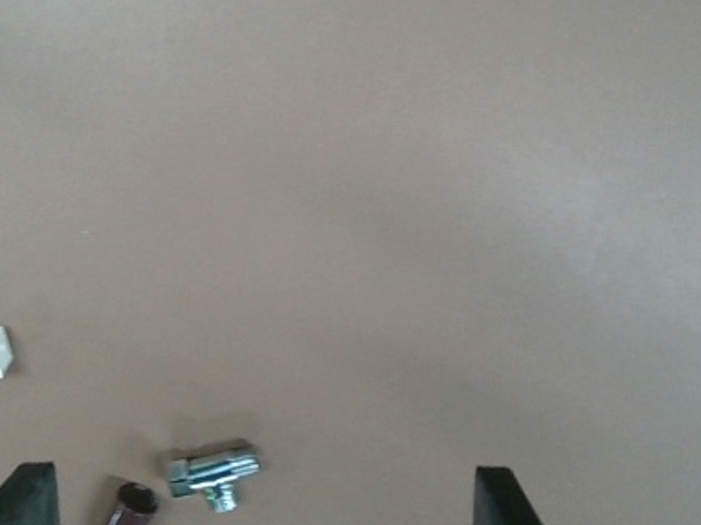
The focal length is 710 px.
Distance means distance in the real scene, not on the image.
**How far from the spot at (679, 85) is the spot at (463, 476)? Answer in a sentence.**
As the crow flies, the spot at (463, 476) to the spot at (679, 85) is 294 mm.

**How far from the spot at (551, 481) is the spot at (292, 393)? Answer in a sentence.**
As the crow flies, the spot at (292, 393) to the spot at (551, 481) is 196 mm.

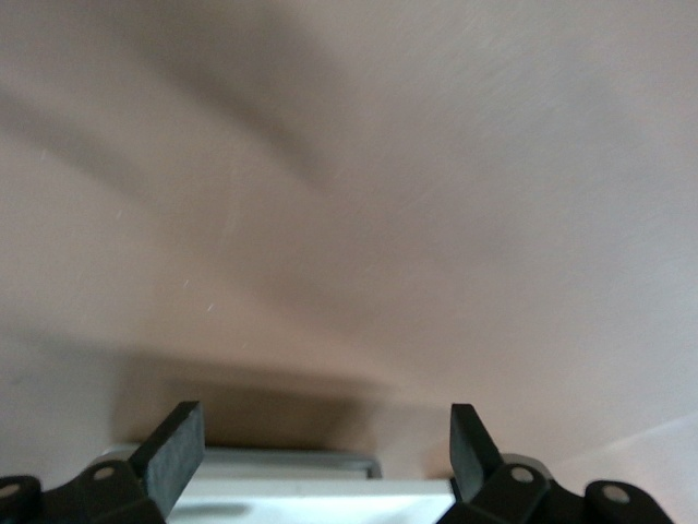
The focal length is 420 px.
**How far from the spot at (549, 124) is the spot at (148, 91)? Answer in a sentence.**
As the crow flies, the spot at (148, 91) to the spot at (549, 124) is 185 mm.

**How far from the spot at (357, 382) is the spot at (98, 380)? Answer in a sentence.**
As the crow flies, the spot at (98, 380) to the spot at (357, 382) is 207 mm.

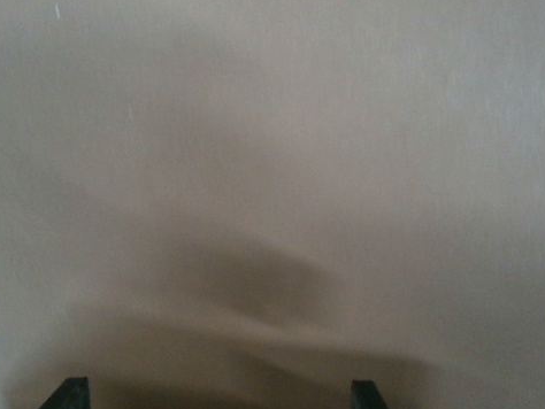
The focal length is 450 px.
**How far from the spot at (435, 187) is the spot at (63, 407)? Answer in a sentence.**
As the crow flies, the spot at (63, 407) to the spot at (435, 187) is 157 mm.

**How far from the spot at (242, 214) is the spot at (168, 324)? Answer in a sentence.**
As the crow flies, the spot at (168, 324) to the spot at (242, 214) is 69 mm.

